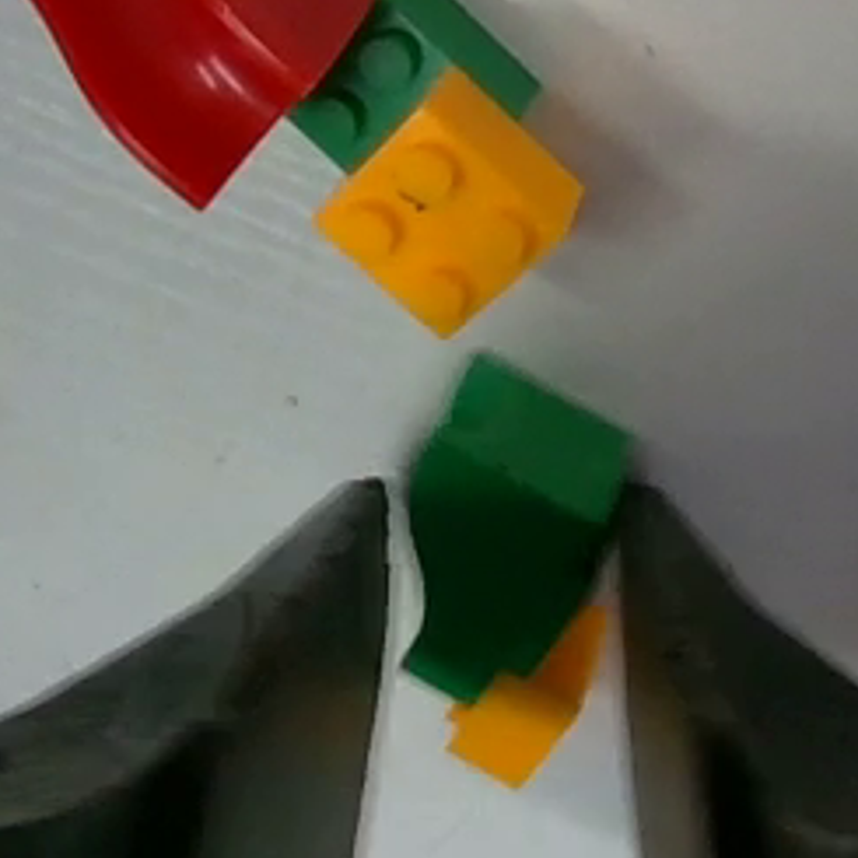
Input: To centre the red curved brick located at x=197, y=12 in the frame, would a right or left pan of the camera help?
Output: Left.
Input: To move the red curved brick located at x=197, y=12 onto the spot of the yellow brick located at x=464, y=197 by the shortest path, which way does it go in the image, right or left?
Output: Right.
